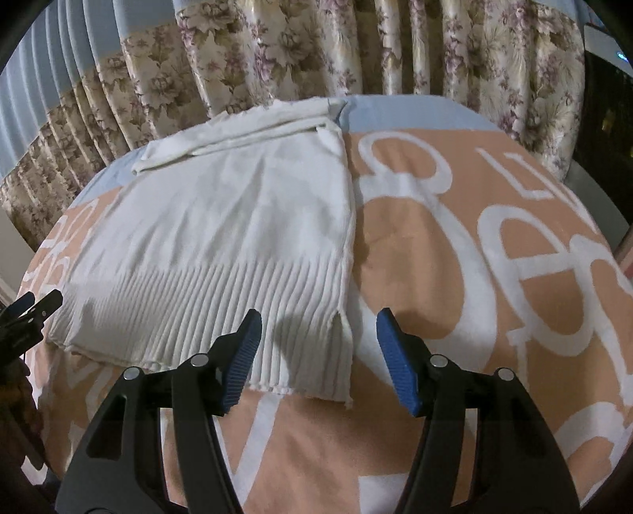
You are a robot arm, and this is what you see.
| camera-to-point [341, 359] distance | 118 mm |
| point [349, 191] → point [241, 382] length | 169 mm |
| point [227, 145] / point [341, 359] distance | 351 mm |
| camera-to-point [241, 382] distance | 80 mm |
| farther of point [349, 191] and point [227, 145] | Point [227, 145] |
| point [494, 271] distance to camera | 136 mm |
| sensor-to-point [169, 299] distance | 155 mm |
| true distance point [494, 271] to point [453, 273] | 34 mm |
